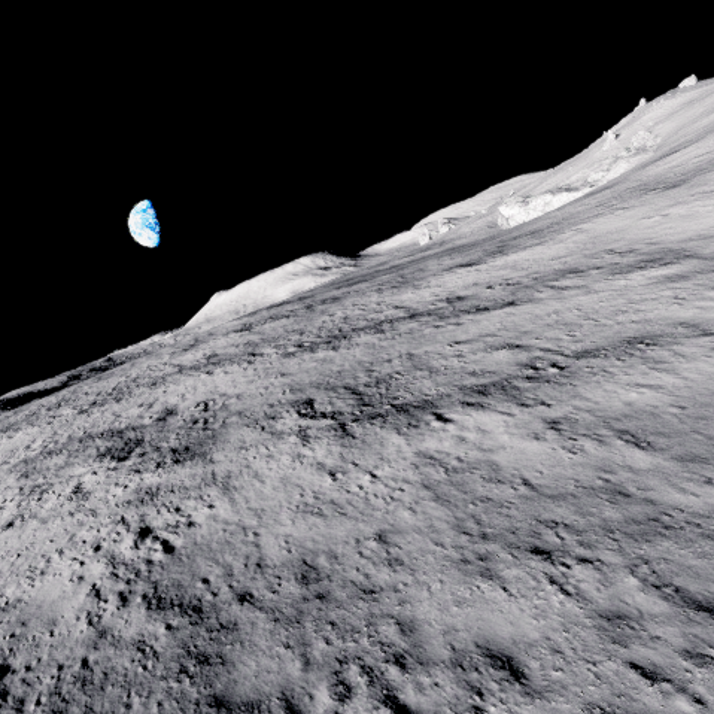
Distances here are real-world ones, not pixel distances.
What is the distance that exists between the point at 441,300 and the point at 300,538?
28.4 metres

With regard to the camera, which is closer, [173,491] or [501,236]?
[173,491]

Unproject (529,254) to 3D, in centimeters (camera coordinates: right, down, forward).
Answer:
(1578, -928, 4419)

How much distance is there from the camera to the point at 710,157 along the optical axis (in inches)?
1911

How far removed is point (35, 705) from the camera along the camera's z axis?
10991 millimetres

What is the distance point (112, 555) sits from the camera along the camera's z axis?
16641 mm

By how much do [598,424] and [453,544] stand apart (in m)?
6.93

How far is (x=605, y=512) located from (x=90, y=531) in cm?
1889

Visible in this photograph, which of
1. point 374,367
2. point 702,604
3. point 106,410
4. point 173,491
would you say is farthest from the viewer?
point 106,410

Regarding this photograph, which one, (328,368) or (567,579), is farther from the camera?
(328,368)

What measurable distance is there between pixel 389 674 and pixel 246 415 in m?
19.6

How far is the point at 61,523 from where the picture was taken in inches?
826

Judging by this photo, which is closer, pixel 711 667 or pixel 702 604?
pixel 711 667

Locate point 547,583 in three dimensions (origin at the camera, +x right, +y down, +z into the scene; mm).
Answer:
(4177, 4995, 10252)

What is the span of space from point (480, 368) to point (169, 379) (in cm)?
3604

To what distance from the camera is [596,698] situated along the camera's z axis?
7782 millimetres

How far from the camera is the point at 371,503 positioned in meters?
15.0

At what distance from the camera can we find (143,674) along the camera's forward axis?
10.9m

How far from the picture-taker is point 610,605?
368 inches

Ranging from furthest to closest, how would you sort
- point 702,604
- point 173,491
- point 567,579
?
point 173,491 → point 567,579 → point 702,604

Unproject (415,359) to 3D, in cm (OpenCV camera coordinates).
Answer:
(328, 24, 2712)

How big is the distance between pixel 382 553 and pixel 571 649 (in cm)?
514

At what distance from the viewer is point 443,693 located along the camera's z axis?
8.55 meters
